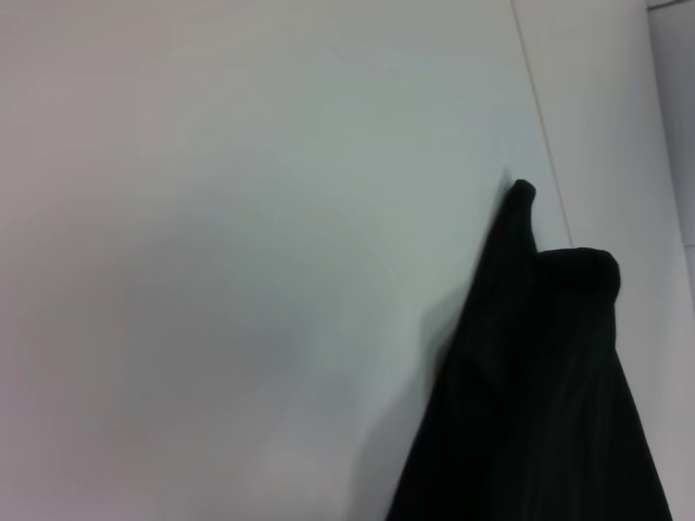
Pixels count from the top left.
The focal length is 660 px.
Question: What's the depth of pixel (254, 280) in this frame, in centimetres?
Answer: 15.7 centimetres.

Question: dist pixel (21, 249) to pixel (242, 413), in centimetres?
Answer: 6.3 centimetres.

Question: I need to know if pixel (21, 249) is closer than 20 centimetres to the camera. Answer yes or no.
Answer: Yes.

